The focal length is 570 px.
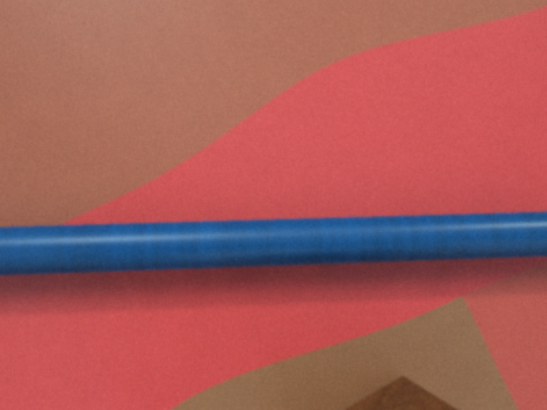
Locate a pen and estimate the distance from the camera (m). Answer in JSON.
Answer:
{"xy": [251, 243], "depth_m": 0.104}

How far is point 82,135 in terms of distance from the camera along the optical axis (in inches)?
4.33

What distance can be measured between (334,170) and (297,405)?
1.85 inches

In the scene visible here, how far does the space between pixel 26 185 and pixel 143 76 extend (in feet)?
0.101

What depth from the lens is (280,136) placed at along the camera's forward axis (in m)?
0.115

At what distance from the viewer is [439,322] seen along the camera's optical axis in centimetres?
11.6

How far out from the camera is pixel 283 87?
0.116 metres

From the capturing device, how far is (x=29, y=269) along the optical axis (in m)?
0.100

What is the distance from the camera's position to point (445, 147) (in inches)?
4.69

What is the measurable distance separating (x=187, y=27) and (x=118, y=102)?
0.067 feet

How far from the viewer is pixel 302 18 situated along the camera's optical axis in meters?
0.117

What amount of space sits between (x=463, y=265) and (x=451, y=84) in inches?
1.46

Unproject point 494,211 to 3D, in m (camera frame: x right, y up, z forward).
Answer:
(0.045, -0.001, 0.119)

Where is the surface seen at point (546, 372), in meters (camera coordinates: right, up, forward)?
(0.055, -0.034, 0.118)

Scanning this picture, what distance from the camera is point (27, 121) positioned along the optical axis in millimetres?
109
